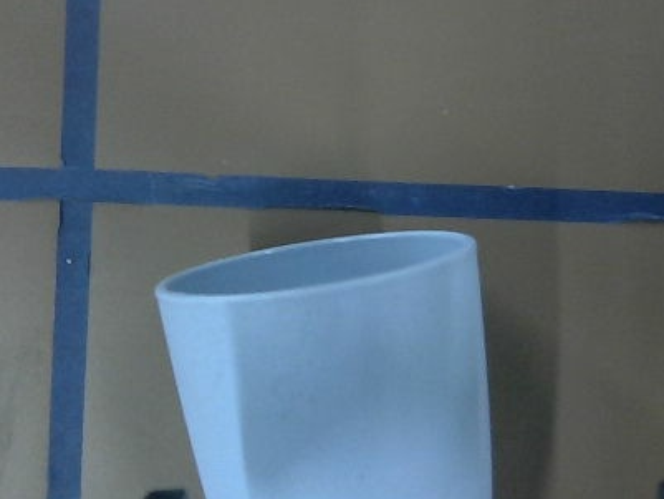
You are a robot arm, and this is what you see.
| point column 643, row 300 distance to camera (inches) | 9 |
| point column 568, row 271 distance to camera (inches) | 9 |
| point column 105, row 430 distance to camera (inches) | 9 |
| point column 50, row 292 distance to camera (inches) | 9 |
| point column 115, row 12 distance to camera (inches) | 9 |
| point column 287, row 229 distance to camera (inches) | 9 |
